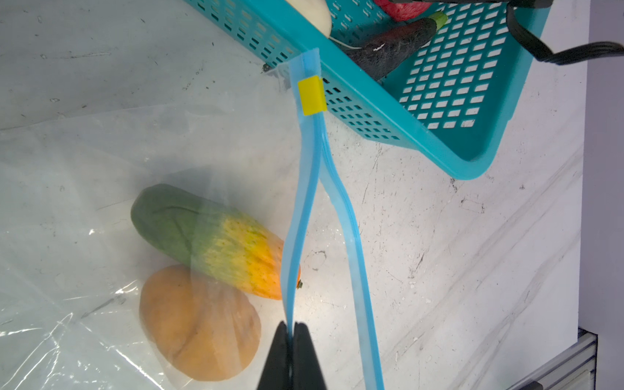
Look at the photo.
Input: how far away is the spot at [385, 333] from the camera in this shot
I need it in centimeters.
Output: 29.9 centimeters
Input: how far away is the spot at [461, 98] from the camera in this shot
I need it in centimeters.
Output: 21.9 centimeters
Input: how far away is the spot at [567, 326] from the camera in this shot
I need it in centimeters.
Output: 50.1 centimeters
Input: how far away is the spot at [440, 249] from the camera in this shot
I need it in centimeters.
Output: 33.3 centimeters
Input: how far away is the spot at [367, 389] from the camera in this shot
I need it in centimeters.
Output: 29.1 centimeters
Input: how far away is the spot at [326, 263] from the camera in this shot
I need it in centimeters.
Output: 25.7 centimeters
